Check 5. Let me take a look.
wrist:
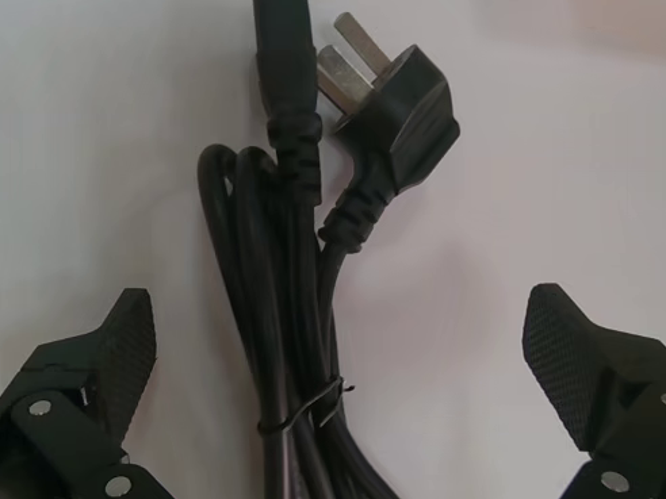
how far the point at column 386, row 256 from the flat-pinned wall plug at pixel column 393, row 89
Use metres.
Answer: 0.049
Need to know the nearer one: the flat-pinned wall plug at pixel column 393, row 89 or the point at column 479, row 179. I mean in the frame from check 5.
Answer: flat-pinned wall plug at pixel column 393, row 89
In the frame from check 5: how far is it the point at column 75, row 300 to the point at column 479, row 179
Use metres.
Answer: 0.131
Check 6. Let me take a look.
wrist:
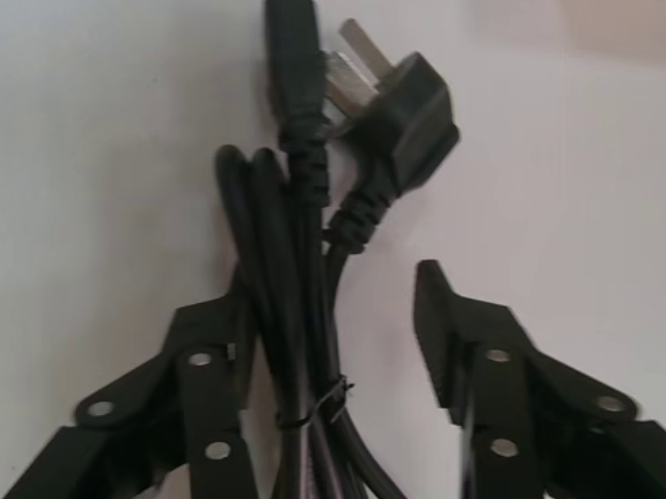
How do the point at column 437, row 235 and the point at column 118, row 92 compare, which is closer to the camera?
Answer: point at column 118, row 92
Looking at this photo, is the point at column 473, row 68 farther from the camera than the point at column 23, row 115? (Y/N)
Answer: Y
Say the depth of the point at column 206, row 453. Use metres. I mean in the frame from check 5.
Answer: 0.156
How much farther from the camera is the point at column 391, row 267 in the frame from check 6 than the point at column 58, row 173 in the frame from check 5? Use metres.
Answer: 0.039
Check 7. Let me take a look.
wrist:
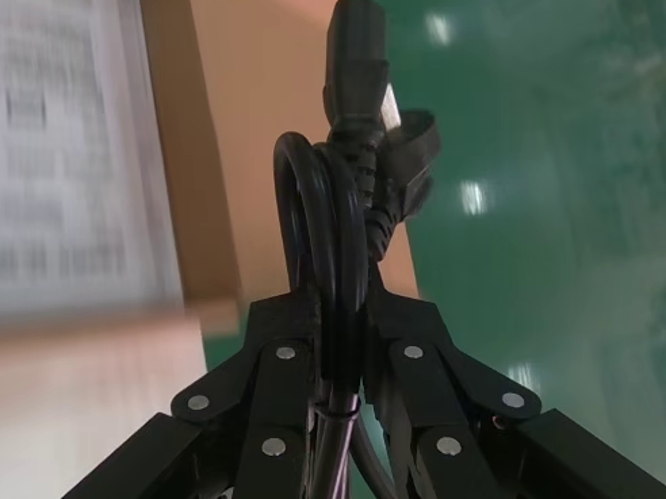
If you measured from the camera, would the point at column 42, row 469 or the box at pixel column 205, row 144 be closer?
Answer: point at column 42, row 469
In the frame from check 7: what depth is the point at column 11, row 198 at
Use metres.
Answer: 0.296
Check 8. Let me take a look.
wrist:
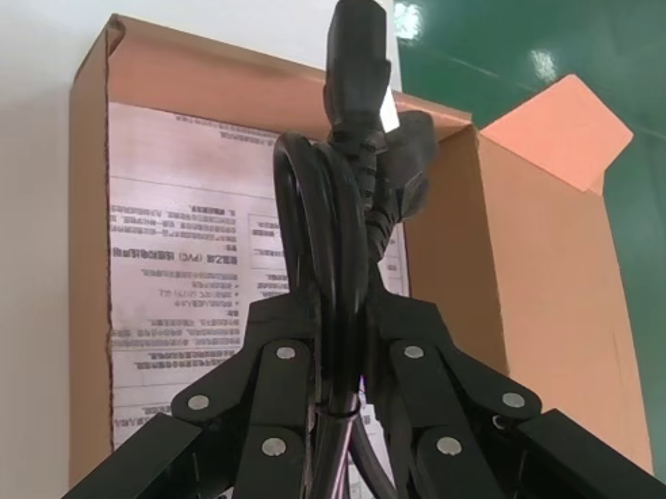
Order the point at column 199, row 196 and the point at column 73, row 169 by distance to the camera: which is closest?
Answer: point at column 73, row 169
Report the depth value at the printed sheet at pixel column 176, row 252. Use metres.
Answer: 0.242
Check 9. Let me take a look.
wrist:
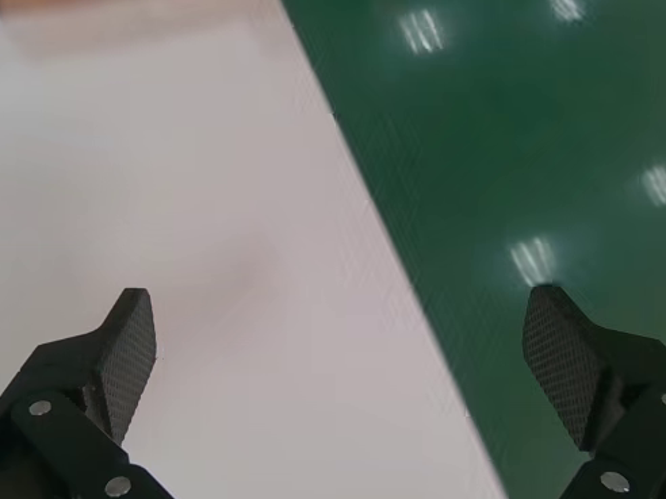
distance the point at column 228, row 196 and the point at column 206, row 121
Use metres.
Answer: 0.048
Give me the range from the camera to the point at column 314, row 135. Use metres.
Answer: 0.393
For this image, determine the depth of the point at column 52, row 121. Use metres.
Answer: 0.306
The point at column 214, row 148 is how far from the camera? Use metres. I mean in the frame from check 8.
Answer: 0.265
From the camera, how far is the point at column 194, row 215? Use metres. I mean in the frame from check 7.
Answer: 0.347
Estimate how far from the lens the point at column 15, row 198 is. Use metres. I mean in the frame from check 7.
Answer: 0.297
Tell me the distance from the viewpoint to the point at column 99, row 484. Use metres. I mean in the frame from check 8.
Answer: 0.082
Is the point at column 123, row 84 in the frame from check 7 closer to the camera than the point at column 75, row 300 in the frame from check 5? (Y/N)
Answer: N
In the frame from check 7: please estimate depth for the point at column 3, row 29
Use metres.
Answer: 0.313
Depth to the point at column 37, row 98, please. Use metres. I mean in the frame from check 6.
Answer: 0.151
